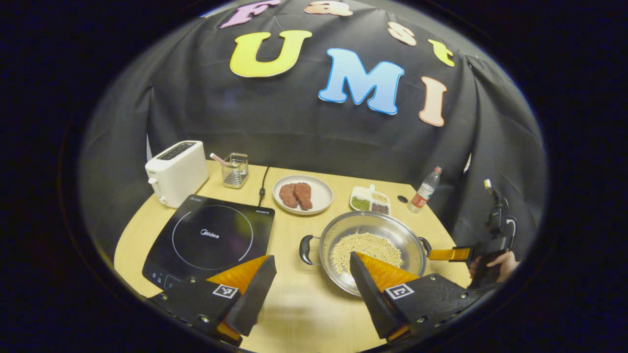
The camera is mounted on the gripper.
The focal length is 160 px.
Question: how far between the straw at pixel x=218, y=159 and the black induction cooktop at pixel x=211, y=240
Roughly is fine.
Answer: 12 in

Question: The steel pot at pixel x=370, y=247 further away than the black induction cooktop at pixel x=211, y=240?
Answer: yes

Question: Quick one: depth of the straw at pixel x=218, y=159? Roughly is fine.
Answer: 18 in

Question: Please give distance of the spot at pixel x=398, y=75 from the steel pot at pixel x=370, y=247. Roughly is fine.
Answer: 31 in

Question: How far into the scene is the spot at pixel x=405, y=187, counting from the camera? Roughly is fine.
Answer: 31 in

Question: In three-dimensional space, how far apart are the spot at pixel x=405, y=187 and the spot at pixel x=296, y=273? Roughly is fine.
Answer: 30 in

